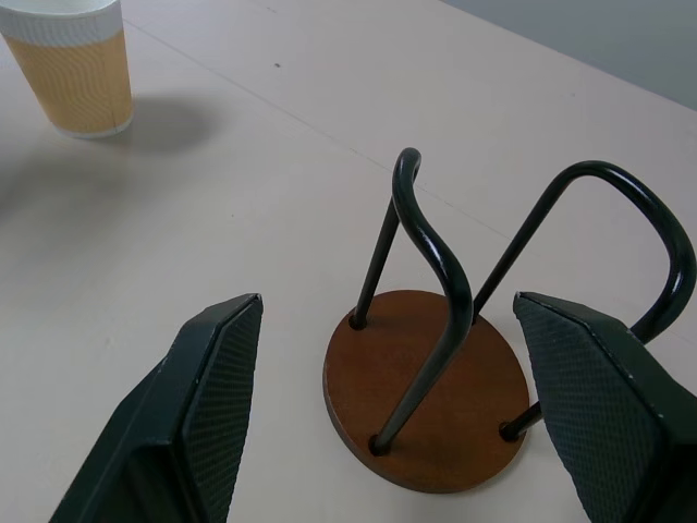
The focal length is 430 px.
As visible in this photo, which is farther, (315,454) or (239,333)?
(315,454)

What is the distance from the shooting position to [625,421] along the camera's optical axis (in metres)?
0.065

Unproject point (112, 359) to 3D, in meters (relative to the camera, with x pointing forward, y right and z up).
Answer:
(0.202, -0.108, -0.046)

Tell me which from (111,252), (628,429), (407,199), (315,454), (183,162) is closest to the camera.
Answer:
(628,429)

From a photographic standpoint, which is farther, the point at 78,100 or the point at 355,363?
the point at 78,100

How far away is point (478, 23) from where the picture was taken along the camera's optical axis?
0.583 metres

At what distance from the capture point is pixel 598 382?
0.233ft

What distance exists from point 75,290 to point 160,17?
0.339m

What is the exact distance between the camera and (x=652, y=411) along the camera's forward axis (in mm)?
60

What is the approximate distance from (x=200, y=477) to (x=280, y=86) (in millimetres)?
379

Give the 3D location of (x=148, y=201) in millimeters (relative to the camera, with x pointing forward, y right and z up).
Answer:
(275, -124, 39)

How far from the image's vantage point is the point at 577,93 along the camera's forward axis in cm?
49.8

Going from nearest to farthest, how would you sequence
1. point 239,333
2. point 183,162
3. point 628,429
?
point 628,429 < point 239,333 < point 183,162

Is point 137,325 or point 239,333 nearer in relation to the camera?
point 239,333

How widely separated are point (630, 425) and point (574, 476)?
2.0 centimetres

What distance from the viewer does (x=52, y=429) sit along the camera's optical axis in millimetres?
180

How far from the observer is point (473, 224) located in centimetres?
30.9

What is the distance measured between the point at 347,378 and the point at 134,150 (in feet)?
0.730

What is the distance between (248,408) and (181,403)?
1.16 inches

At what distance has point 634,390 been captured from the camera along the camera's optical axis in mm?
63

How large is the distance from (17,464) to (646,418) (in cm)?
21.5

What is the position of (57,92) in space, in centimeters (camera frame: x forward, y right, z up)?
(27.0, -18.1, 10.8)

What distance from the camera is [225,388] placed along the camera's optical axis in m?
0.074
